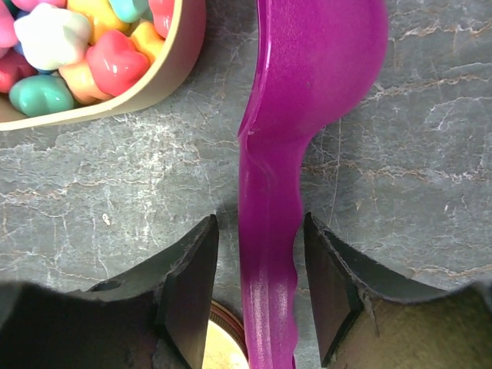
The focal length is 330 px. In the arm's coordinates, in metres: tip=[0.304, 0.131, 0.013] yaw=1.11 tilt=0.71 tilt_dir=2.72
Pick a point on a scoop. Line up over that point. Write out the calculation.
Scoop: at (324, 36)
Where the gripper would land: (260, 222)
Error right in the picture ≈ 0.020 m
Error up in the picture ≈ 0.066 m
Picture right, in the arm's axes = (cos(yaw), sin(yaw)) = (cos(1.11), sin(1.11)) = (0.445, 0.896)
Picture up, in the arm's axes = (-sin(yaw), cos(yaw)) = (-0.896, 0.445)
Move = error right × picture right + error up × picture up = 0.020 × (0.445, 0.896) + 0.066 × (-0.896, 0.445) = (-0.050, 0.047) m
New position = tip + move = (0.304, 0.131) + (-0.050, 0.047) = (0.254, 0.178) m
Distance to move = √((-0.050)² + 0.047²) = 0.069 m
Already lined up (within 0.02 m)? 0.069 ≥ 0.02, so no
